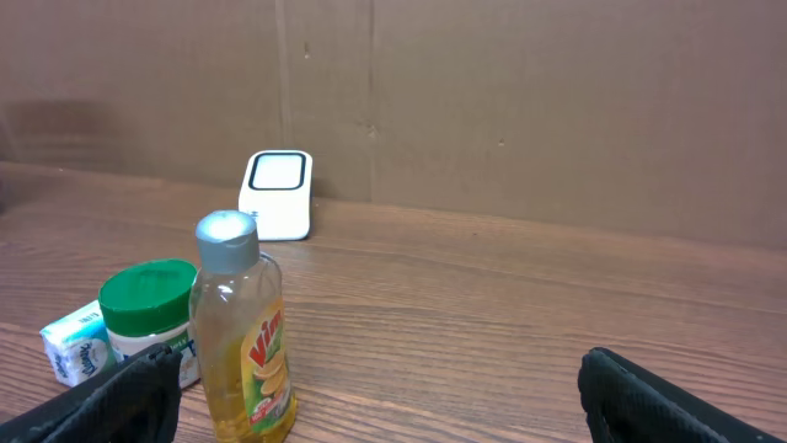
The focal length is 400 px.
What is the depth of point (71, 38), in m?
0.665
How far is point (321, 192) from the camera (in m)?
0.672
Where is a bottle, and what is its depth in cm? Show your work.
Location: (236, 308)
Edges: (195, 333), (282, 322)
Span in the image = √((282 - 195)² + (333 - 322)²) = 88 px
Physical span ≈ 4.8 cm
Depth = focal length · physical span / span in the image = 400 · 4.8 / 88 = 21.8 cm
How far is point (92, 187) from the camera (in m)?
0.674
